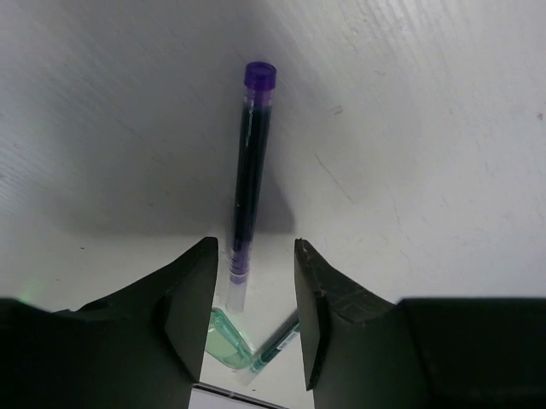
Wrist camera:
Query: I need the actual distance from the purple pen at (252, 170) to point (269, 389), not the on-screen one.
(A) 294mm
(B) 172mm
Result: (A) 294mm
Query: Are the camera and the purple pen at (252, 170) separated by more than 70mm?
(A) No
(B) Yes
Result: (B) Yes
Query: Which of point (74, 135) and point (177, 380) is the camera farther from?
(A) point (177, 380)
(B) point (74, 135)
Result: (B) point (74, 135)
Query: How far into the scene is point (269, 389), counting from the camera?
(A) 169mm
(B) 341mm
Result: (B) 341mm
Query: Let me check the distance from point (287, 55) to point (35, 127).
(A) 159mm
(B) 88mm
(C) 289mm
(D) 523mm
Result: (B) 88mm
